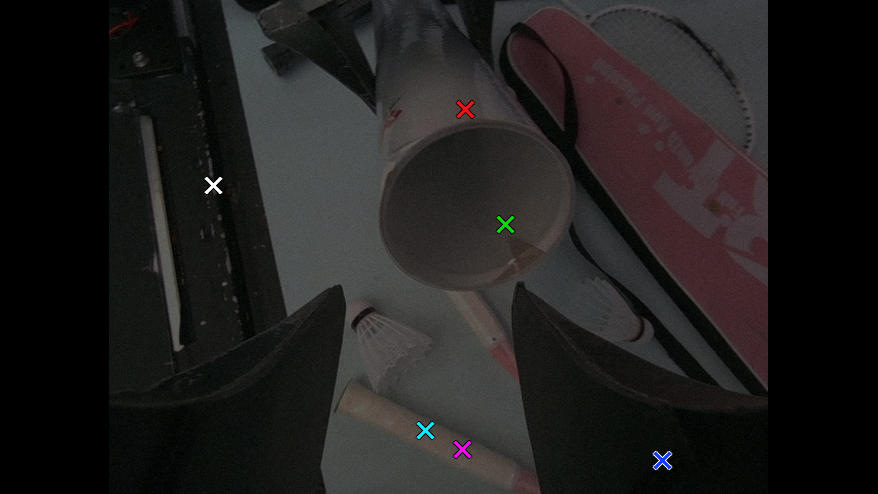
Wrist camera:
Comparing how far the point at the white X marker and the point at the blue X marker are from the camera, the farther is the point at the white X marker.
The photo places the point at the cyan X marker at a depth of 37 cm.
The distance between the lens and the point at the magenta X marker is 37 cm.
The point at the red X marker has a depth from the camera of 14 cm.
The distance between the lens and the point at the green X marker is 17 cm.
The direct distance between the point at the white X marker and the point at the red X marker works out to 37 cm.
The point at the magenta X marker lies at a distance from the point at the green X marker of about 27 cm.
